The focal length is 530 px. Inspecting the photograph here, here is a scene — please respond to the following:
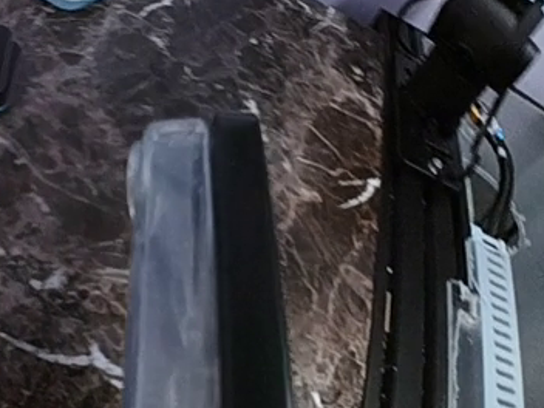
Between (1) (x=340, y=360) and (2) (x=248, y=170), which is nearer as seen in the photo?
(2) (x=248, y=170)

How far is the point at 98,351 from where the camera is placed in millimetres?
223

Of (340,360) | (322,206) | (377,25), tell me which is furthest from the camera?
(377,25)

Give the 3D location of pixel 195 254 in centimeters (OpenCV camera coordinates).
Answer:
(-0.9, 0.6, 6.5)

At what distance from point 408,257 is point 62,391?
0.782ft

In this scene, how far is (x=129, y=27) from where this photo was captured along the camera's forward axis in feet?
1.278

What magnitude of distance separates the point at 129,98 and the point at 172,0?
151 millimetres

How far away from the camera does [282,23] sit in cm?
49.5

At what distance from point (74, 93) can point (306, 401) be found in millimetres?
231

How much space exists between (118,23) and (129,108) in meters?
0.099

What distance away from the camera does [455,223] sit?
0.412m

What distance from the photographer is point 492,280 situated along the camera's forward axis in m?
0.376

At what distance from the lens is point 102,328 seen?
0.759 feet

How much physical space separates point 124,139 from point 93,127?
0.068 feet

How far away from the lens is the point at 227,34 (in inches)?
17.29

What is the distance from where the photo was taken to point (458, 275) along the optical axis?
0.364 m

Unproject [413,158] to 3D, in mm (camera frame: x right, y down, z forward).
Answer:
(114, -36, 418)

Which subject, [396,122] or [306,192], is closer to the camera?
[306,192]

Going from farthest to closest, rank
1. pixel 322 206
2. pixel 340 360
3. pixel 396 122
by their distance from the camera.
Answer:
pixel 396 122, pixel 322 206, pixel 340 360

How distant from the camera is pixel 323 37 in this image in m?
0.513

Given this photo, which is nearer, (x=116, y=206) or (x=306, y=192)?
(x=116, y=206)

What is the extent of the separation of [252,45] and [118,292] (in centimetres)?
27.3

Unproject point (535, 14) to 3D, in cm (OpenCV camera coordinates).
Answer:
(21.1, -14.6, 36.7)
